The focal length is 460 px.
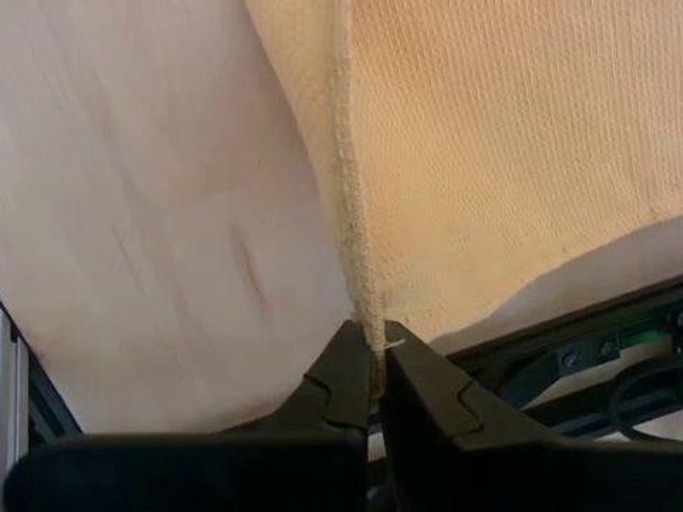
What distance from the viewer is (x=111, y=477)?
0.034m

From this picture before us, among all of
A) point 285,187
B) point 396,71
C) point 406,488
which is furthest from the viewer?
point 285,187

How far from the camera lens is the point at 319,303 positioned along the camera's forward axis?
0.804 ft

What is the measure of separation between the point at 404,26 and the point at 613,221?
13.7 cm

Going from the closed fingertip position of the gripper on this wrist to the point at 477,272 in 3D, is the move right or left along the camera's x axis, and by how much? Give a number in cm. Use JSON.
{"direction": "right", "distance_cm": 5.4}

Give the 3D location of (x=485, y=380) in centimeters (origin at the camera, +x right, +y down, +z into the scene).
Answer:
(7.6, 6.6, 24.2)

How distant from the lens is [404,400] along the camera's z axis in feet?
0.255

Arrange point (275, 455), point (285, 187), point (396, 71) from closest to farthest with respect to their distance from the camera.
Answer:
point (275, 455) → point (396, 71) → point (285, 187)

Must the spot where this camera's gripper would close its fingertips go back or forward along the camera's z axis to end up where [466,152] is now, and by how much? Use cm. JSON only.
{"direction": "forward", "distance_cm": 9.8}

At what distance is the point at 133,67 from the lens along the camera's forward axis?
0.661 ft

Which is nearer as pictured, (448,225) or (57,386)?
(448,225)

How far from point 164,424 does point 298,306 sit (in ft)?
0.345

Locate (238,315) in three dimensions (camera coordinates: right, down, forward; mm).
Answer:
(-55, 31, 242)

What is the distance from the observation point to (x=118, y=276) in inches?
9.04

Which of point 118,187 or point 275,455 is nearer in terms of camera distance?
point 275,455

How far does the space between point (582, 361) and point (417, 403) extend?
213mm

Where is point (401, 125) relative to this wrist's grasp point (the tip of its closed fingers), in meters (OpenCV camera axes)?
(0.017, -0.075, 0.088)

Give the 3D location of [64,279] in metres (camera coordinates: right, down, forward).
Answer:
(-0.139, 0.012, 0.227)

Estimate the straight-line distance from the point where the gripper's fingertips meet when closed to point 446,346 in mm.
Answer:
162

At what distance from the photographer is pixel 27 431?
0.749 ft

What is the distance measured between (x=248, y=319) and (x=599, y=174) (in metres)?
0.189

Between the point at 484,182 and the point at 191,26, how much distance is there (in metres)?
0.148

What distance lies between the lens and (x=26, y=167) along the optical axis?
209mm

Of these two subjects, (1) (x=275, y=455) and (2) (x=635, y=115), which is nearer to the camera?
(1) (x=275, y=455)

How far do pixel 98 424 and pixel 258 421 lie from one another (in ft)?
0.293

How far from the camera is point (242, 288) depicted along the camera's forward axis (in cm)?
23.8

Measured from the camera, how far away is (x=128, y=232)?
223 millimetres
